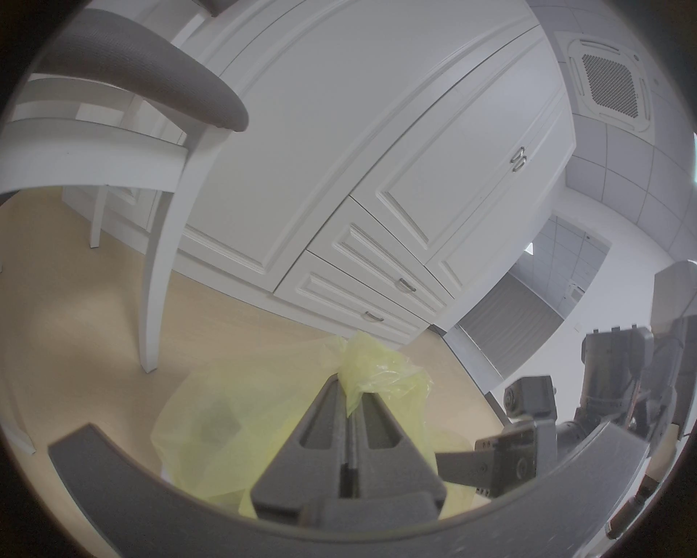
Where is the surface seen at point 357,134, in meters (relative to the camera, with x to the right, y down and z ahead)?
(0.019, -0.333, 0.364)

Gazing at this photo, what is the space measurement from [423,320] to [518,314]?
20.115ft

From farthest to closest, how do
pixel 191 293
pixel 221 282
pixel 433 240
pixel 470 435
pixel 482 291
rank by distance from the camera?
pixel 482 291, pixel 470 435, pixel 433 240, pixel 221 282, pixel 191 293

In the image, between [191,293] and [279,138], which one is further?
[191,293]

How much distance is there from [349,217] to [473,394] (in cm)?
202.3

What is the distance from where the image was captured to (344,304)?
2.194 feet

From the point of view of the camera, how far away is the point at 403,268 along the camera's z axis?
652 mm

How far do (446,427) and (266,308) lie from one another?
3.369 ft

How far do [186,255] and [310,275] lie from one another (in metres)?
0.359

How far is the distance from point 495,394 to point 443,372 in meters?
1.063

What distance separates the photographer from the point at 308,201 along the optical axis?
16.90 inches

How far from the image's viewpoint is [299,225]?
0.459 metres

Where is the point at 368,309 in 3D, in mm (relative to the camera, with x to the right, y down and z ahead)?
(76, 115, 725)

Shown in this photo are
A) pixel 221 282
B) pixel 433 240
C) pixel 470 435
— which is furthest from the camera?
pixel 470 435

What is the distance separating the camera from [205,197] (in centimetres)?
34.4

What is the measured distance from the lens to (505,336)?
4617 millimetres

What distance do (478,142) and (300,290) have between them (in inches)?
29.25

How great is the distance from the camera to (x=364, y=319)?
75.3 centimetres

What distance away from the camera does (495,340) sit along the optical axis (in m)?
4.713

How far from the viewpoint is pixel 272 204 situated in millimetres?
408

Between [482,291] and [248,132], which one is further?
[482,291]

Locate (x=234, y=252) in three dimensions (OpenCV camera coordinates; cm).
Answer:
(-30.0, -7.2, 44.6)
